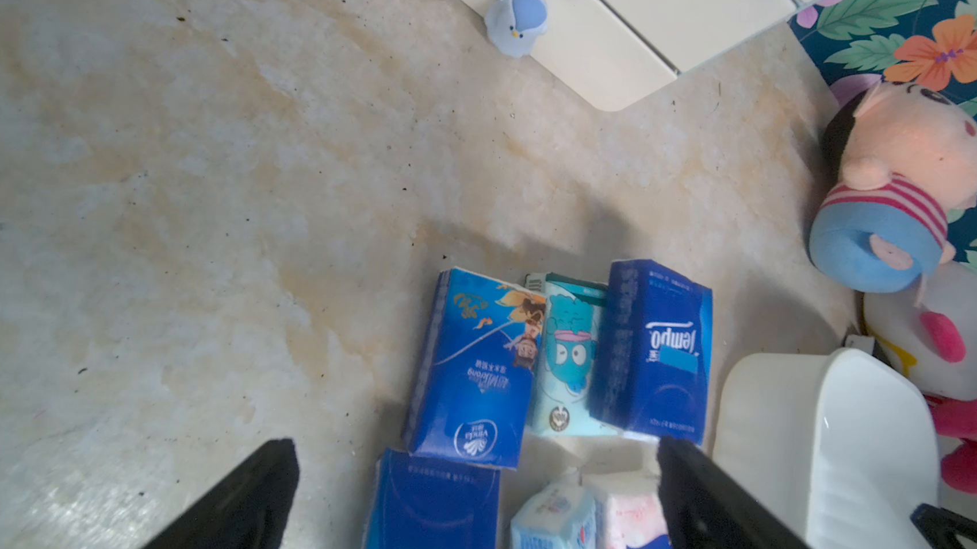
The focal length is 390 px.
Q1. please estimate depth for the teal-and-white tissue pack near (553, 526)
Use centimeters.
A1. 16.7 centimeters

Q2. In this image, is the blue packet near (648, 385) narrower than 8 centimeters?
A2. yes

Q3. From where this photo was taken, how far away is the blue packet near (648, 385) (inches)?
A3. 6.7 inches

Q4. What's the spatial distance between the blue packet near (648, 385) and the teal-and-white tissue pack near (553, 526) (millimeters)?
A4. 71 millimeters

